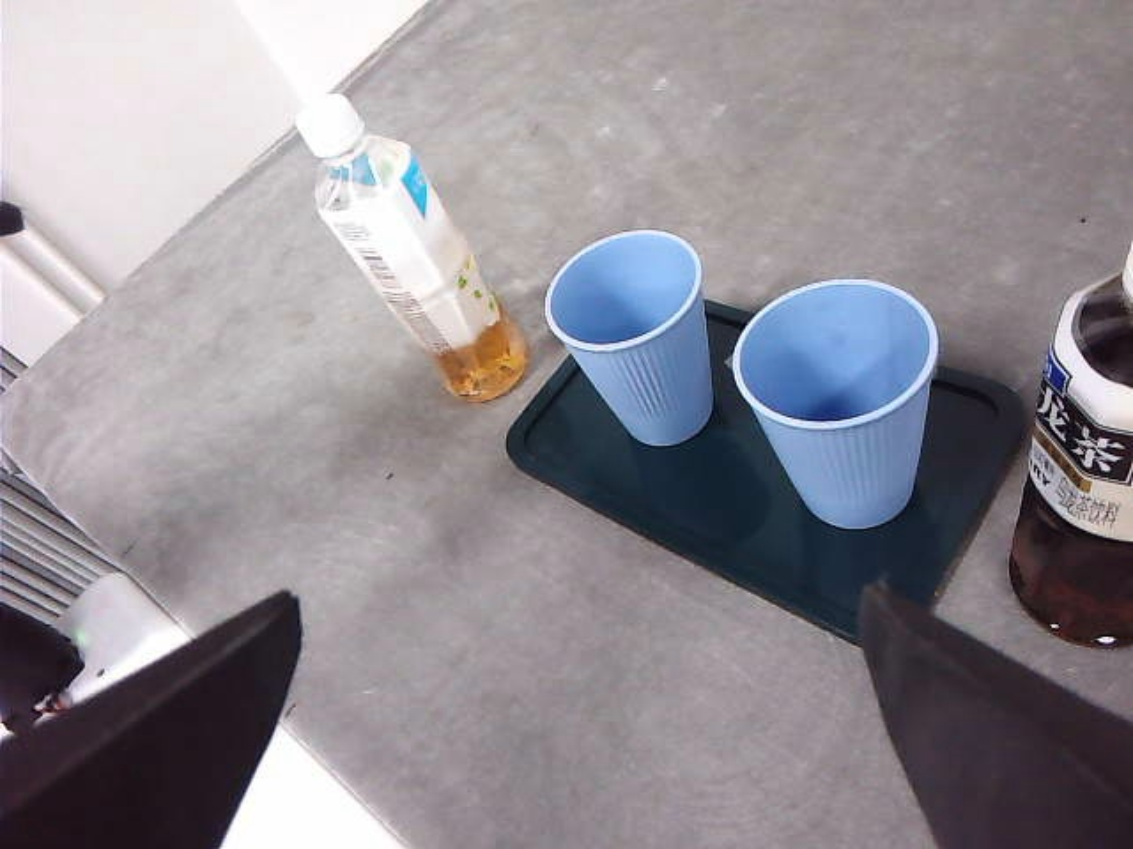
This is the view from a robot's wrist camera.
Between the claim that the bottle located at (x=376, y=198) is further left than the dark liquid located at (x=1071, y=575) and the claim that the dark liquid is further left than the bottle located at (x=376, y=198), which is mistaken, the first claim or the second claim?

the second claim

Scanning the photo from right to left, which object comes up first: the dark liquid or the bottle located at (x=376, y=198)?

the dark liquid

